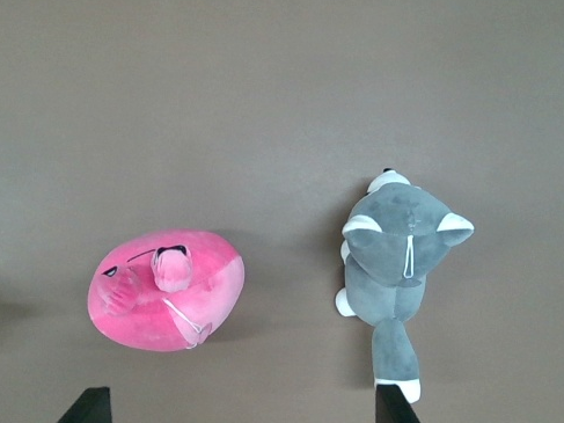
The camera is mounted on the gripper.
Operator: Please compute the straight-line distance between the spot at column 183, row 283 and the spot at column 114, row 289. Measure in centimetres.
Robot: About 6.7 cm.
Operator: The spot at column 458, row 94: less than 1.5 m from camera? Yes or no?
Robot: Yes.
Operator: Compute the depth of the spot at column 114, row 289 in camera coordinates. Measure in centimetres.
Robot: About 42.6 cm.
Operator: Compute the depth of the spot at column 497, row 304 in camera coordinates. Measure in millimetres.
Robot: About 628 mm.
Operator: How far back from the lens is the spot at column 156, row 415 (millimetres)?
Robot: About 617 mm.
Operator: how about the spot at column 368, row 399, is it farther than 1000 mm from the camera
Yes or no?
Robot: No.
